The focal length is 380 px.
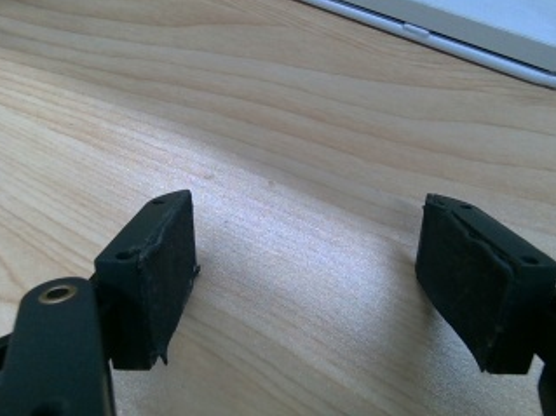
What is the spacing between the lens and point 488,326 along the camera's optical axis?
68mm

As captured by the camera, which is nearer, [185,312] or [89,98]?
[185,312]

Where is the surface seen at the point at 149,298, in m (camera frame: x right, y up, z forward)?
(-0.022, -0.016, 0.065)

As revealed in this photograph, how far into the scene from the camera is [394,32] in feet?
0.501

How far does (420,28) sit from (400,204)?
78mm

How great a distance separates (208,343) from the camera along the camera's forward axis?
0.316 feet

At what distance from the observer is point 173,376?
3.63 inches

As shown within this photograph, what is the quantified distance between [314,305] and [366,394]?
0.080 feet

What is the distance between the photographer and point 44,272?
105mm

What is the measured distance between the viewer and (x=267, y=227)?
0.369 ft

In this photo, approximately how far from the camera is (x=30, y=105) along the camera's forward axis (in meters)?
0.134

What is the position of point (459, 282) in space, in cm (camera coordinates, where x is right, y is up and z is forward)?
(3.7, -1.5, 7.7)

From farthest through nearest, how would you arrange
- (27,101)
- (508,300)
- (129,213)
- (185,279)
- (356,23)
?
1. (356,23)
2. (27,101)
3. (129,213)
4. (185,279)
5. (508,300)

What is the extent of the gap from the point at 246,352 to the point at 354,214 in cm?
5.0

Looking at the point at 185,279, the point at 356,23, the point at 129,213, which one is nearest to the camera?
the point at 185,279

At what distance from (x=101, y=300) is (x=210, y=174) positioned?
2.48 inches

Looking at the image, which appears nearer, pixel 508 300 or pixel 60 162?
pixel 508 300

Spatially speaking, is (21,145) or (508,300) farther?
(21,145)

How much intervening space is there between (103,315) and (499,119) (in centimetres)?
13.8

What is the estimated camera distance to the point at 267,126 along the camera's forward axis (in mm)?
131

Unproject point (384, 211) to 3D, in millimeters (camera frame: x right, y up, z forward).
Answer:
(32, -1, 116)

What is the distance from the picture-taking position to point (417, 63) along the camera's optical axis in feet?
0.482

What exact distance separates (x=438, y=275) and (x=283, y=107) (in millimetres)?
80
